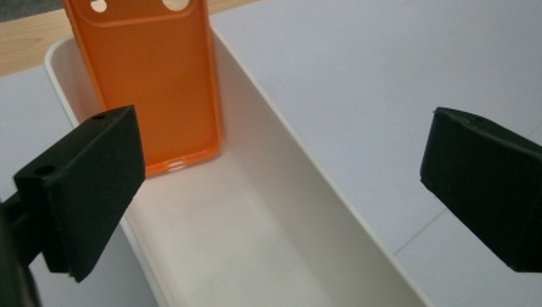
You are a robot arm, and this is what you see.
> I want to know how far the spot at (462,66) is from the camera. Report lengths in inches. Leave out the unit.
14.7
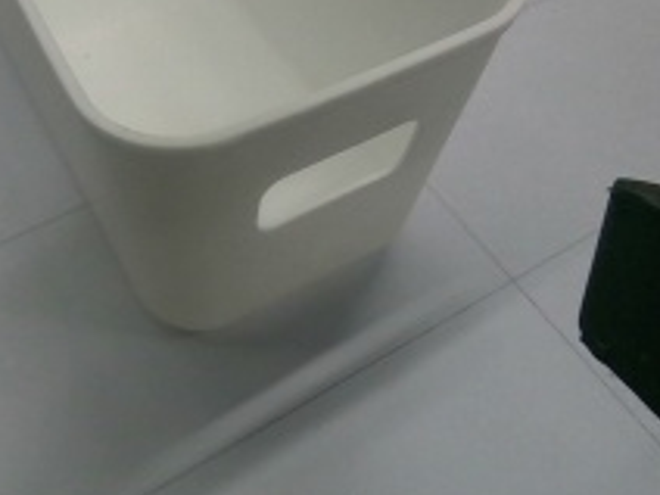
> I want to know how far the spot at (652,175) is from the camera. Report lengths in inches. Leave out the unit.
9.7
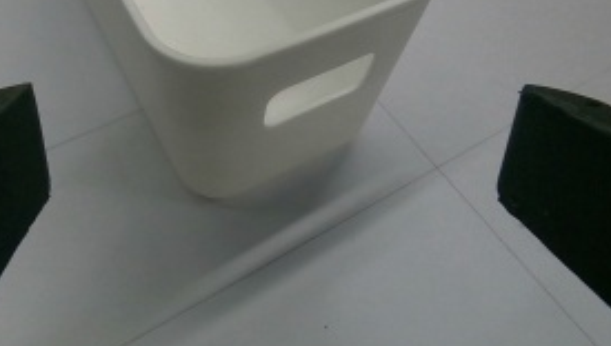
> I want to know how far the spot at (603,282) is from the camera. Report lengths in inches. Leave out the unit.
3.2
